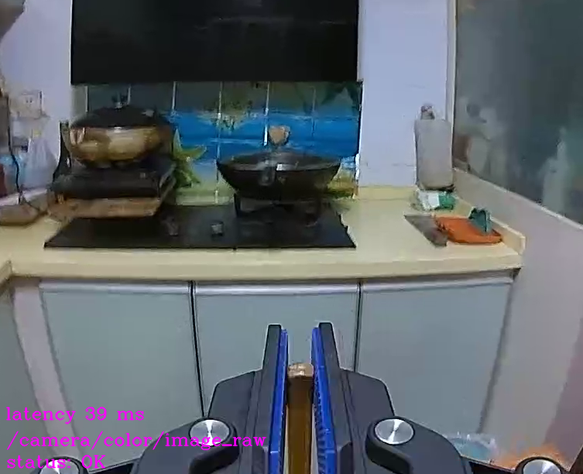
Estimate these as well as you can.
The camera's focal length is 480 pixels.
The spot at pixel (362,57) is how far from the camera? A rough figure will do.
141 cm
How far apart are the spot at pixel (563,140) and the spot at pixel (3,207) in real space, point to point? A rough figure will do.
141 cm
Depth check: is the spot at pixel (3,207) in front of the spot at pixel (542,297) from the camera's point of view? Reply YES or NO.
NO
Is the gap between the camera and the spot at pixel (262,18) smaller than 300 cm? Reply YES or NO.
YES
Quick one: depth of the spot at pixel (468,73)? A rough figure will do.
133 cm
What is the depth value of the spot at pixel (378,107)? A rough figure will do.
146 cm
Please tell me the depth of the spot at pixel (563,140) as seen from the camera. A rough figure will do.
86 cm
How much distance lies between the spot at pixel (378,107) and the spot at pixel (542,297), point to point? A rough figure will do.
81 cm
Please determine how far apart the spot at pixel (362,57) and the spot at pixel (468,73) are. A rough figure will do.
33 cm
